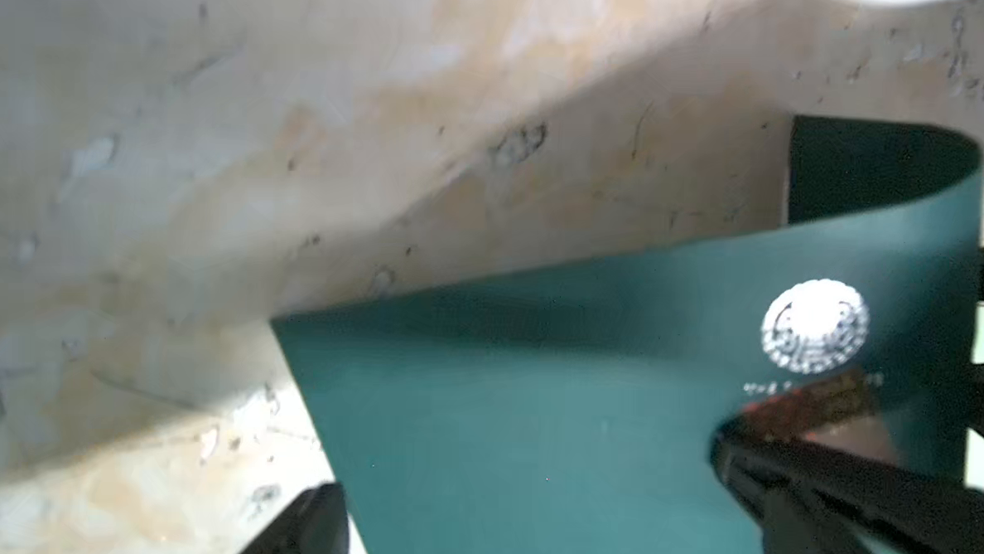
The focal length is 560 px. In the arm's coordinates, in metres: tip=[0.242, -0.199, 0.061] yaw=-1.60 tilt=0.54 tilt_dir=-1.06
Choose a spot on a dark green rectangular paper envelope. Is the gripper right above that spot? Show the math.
Dark green rectangular paper envelope: at (571, 432)
Where the gripper would land: (504, 416)
Error right in the image ≈ 0.014 m
Error up in the image ≈ -0.005 m
Image right, in the arm's axes = (cos(yaw), sin(yaw)) = (cos(-1.60), sin(-1.60)) = (-0.029, -1.000)
Image up, in the arm's axes = (-sin(yaw), cos(yaw)) = (1.000, -0.029)
Move = error right · image right + error up · image up = 0.014 · (-0.029, -1.000) + (-0.005) · (1.000, -0.029) = (-0.005, -0.014) m
New position = tip + move = (0.242, -0.199) + (-0.005, -0.014) = (0.237, -0.213) m
Distance to move = √((-0.005)² + (-0.014)²) = 0.015 m
Lined up (within 0.02 m)? 0.015 < 0.02, so yes
